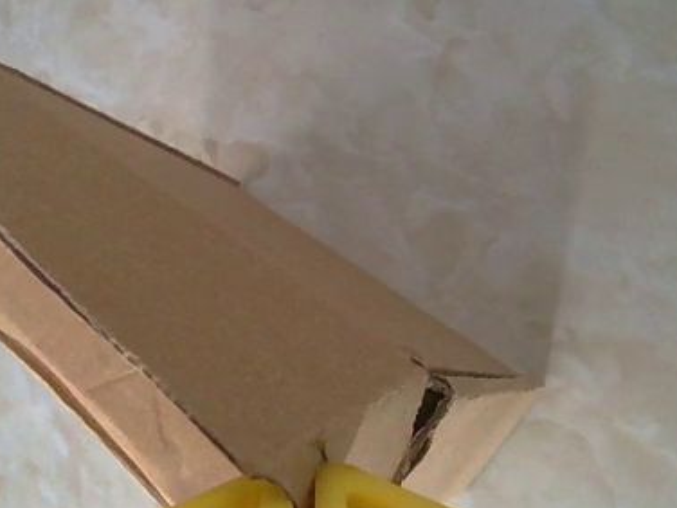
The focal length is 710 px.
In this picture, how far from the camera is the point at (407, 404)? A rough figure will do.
12 cm or so.
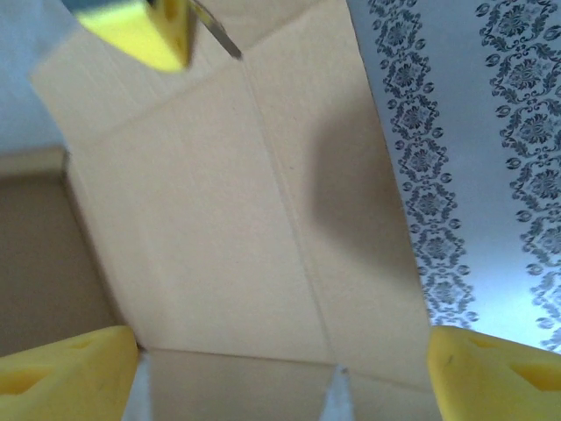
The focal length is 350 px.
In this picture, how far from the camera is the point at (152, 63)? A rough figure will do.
15 cm or so.
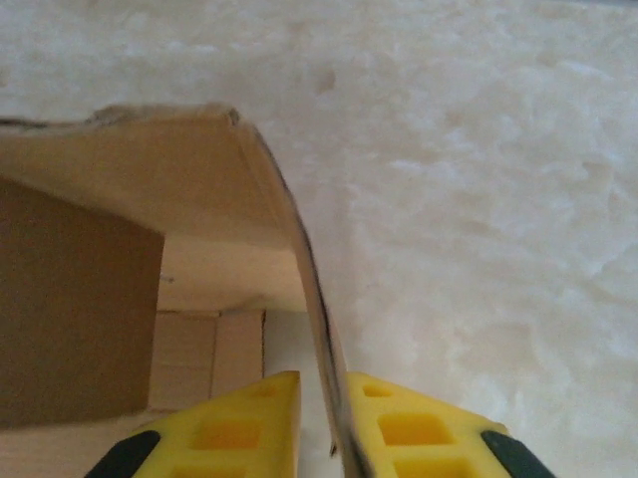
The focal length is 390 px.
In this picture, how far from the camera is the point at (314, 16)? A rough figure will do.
25 cm or so.
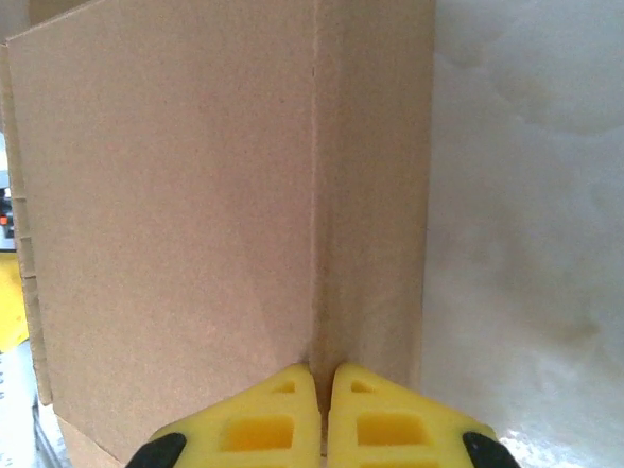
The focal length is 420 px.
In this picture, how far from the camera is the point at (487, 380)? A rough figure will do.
11 cm or so.
